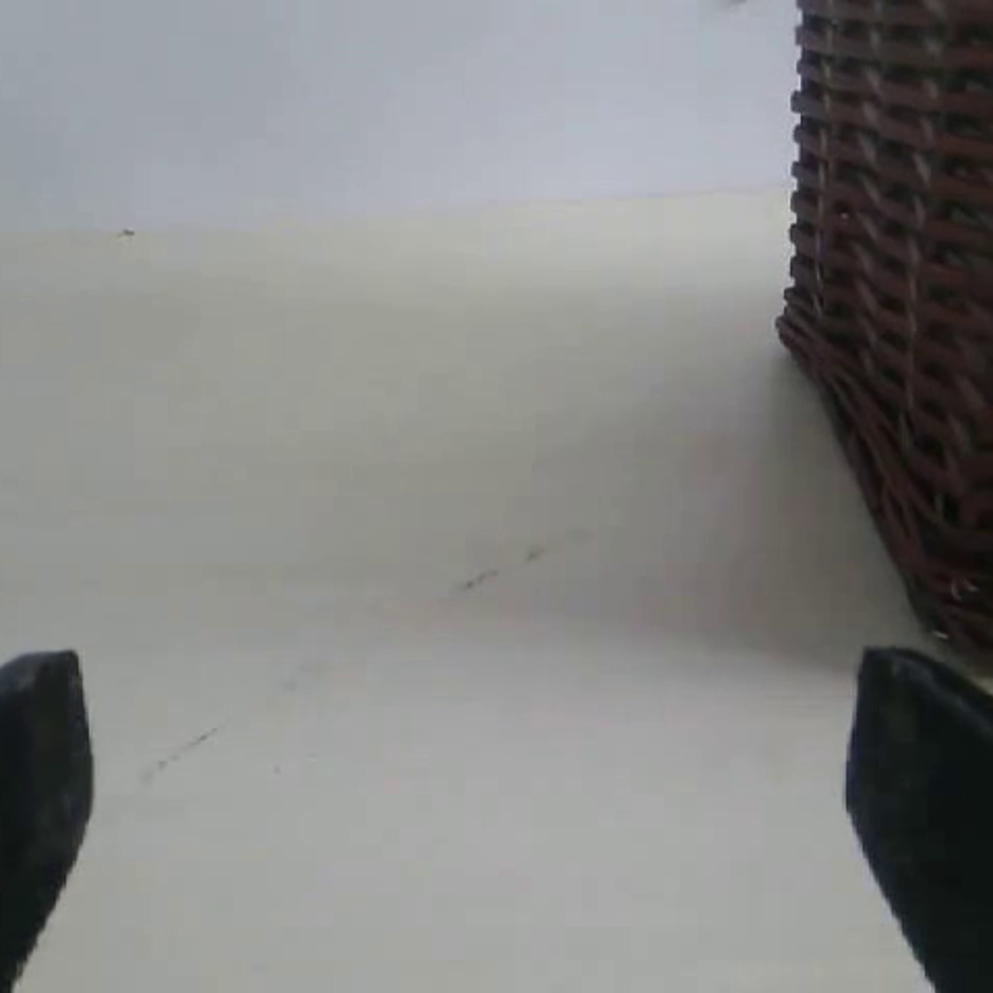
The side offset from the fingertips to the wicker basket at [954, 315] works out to 14.7 cm to the right.
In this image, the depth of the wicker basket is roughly 31.0 cm.
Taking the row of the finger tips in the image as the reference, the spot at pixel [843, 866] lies below it.
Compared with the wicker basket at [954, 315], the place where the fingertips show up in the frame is lower.
